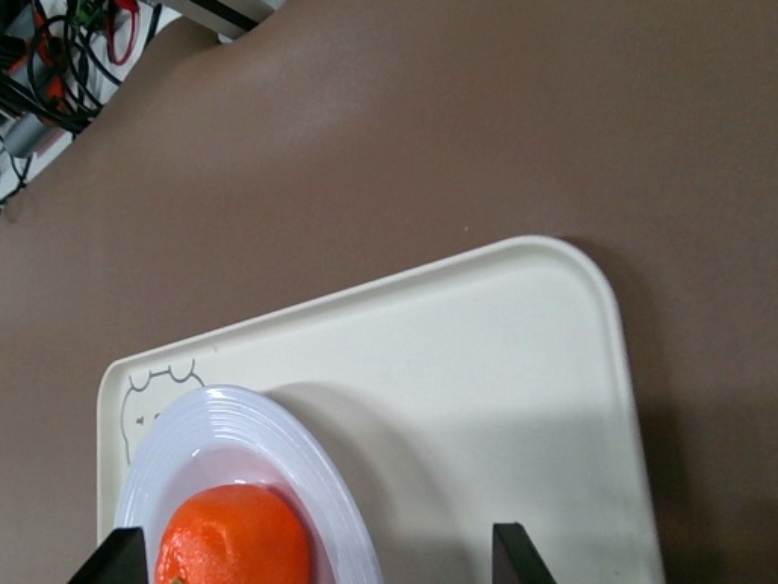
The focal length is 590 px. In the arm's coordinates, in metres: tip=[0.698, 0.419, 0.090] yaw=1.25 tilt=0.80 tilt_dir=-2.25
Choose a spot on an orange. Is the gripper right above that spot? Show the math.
Orange: pixel (232, 571)
Going straight down, the gripper lands at: (485, 495)
Gap right in the image ≈ -0.090 m
Gap up in the image ≈ -0.034 m
Image right, in the arm's axes = (cos(yaw), sin(yaw)) = (cos(1.25), sin(1.25)) = (0.315, 0.949)
Image up, in the arm's axes = (-sin(yaw), cos(yaw)) = (-0.949, 0.315)
Move = gap right * image right + gap up * image up = -0.090 * (0.315, 0.949) + (-0.034) * (-0.949, 0.315) = (0.004, -0.096) m
New position = tip + move = (0.698, 0.419) + (0.004, -0.096) = (0.702, 0.323) m
Length of the move = sqrt(0.004^2 + (-0.096)^2) = 0.096 m
Lined up (within 0.02 m)? 0.096 >= 0.02, so no
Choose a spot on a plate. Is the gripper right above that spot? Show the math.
Plate: pixel (223, 434)
Going straight down, the gripper lands at: (485, 495)
Gap right in the image ≈ -0.144 m
Gap up in the image ≈ 0.020 m
Image right, in the arm's axes = (cos(yaw), sin(yaw)) = (cos(1.25), sin(1.25)) = (0.315, 0.949)
Image up, in the arm's axes = (-sin(yaw), cos(yaw)) = (-0.949, 0.315)
Move = gap right * image right + gap up * image up = -0.144 * (0.315, 0.949) + 0.020 * (-0.949, 0.315) = (-0.064, -0.130) m
New position = tip + move = (0.698, 0.419) + (-0.064, -0.130) = (0.634, 0.289) m
Length of the move = sqrt((-0.064)^2 + (-0.130)^2) = 0.145 m
Lined up (within 0.02 m)? 0.145 >= 0.02, so no
